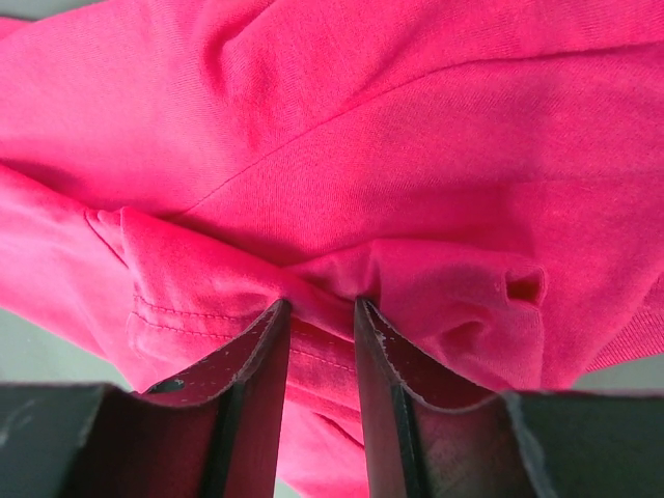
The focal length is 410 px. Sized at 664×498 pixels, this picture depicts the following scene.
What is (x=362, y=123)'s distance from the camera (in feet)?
0.356

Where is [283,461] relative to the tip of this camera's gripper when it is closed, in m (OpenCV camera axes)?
(-0.019, 0.080, 0.045)

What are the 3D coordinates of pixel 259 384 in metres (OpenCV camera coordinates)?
(-0.015, 0.027, 0.082)

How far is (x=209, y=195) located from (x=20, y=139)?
0.332ft

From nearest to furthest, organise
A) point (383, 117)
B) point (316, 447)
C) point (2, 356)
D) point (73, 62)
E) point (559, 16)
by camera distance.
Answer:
point (559, 16), point (383, 117), point (73, 62), point (316, 447), point (2, 356)

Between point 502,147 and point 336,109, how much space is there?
44mm

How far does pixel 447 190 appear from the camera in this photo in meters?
0.111

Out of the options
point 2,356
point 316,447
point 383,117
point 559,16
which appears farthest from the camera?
point 2,356

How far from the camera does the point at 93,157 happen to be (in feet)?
0.545

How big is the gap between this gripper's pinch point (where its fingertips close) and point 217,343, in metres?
0.042

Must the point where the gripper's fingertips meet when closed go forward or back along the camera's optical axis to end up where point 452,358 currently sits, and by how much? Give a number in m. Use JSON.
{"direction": "back", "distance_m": 0.020}

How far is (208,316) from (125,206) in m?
0.060

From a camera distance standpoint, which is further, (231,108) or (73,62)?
(73,62)

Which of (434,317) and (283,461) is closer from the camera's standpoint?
(434,317)

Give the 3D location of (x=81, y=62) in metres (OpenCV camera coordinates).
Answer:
(-0.090, -0.068, 0.144)

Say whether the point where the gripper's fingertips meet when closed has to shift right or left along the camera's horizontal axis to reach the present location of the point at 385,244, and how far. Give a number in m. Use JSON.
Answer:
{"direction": "right", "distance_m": 0.020}

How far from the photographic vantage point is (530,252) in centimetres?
11.3

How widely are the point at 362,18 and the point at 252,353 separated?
3.25 inches

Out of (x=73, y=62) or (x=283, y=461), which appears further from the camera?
(x=283, y=461)

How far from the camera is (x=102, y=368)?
26.9 centimetres

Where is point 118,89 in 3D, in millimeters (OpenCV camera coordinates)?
(-76, -58, 144)

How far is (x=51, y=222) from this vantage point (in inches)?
6.82

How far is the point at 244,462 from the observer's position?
6.8 cm

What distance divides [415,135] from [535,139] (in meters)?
0.028

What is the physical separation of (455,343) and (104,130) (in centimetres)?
15.2

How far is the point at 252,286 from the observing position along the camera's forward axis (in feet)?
0.462

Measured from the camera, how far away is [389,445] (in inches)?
2.78
